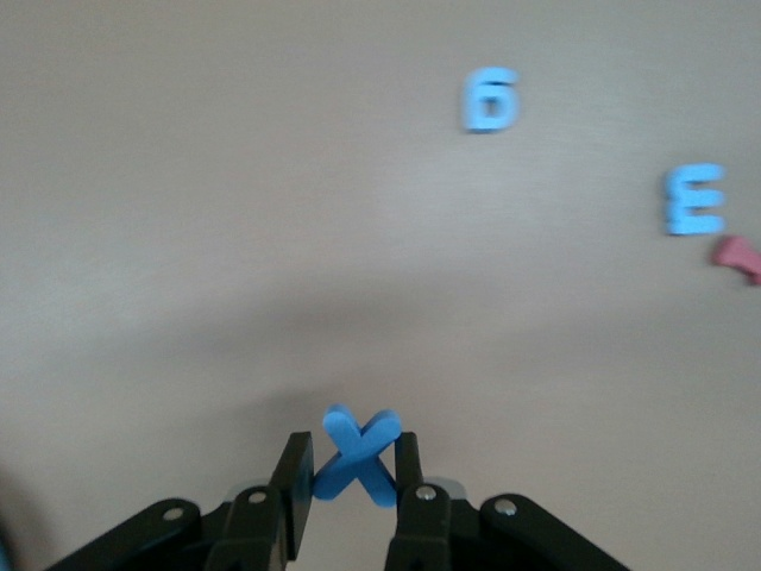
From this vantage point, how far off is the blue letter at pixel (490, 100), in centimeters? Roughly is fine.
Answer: 25
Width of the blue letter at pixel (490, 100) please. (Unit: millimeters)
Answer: 29
